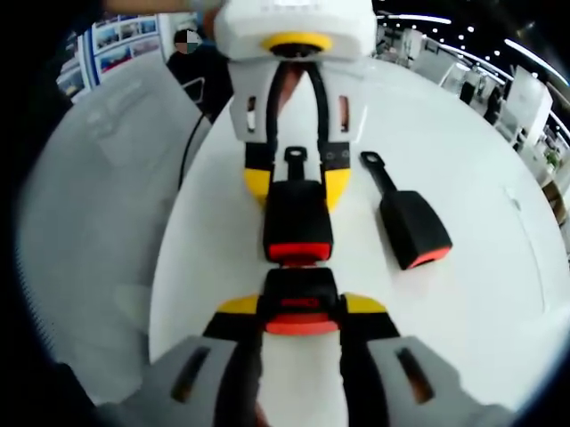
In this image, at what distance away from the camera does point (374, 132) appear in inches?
10.40

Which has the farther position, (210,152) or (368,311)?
(210,152)

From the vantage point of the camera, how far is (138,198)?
0.523ft

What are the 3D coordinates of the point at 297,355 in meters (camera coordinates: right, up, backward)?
(0.004, -0.099, -0.107)

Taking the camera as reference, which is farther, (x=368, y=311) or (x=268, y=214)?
(x=268, y=214)

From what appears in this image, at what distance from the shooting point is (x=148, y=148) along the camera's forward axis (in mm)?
174

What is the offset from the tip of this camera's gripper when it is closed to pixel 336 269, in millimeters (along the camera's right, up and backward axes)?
(31, 19, -19)

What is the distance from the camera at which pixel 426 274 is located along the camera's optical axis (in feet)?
0.441

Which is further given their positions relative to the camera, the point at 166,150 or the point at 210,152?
the point at 210,152

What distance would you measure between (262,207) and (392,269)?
0.133m

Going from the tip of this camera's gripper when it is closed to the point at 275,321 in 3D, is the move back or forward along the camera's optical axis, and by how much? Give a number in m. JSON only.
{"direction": "back", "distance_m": 0.023}

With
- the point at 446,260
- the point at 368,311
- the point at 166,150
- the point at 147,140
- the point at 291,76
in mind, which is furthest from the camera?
the point at 166,150

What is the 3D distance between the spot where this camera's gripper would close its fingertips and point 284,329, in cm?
2.6

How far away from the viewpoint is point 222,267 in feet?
0.483

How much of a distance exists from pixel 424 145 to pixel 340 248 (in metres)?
0.262

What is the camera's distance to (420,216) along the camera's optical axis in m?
0.134

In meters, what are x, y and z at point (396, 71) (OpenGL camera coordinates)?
(0.625, 0.863, -0.742)

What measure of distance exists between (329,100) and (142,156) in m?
0.213

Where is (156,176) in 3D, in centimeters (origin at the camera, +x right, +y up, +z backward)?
(-17.0, 4.9, -18.8)

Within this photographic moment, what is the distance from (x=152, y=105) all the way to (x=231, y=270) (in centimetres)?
24.6

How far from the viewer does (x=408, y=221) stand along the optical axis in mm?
133

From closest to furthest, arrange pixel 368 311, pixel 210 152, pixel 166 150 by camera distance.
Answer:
pixel 368 311, pixel 166 150, pixel 210 152

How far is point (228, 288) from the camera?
0.449ft

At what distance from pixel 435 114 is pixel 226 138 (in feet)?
1.786

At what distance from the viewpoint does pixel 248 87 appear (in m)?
0.102

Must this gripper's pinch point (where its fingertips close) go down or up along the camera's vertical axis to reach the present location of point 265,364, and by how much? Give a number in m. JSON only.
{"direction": "down", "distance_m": 0.045}
